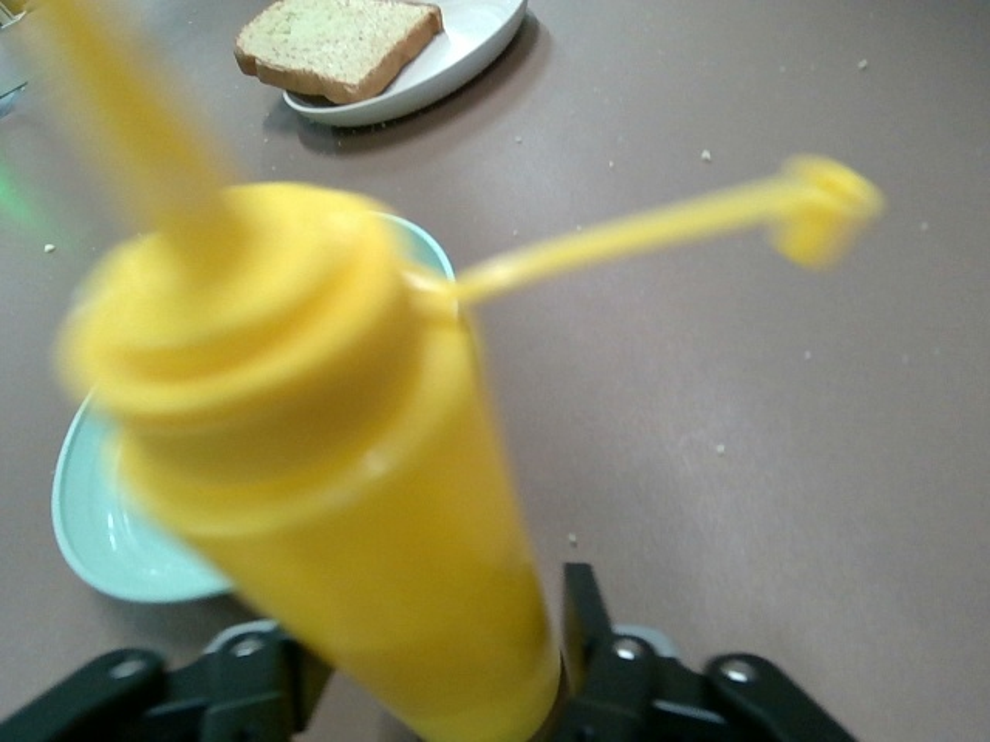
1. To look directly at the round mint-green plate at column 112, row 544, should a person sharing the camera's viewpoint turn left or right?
left
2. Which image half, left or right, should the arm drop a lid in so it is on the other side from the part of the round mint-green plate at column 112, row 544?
right
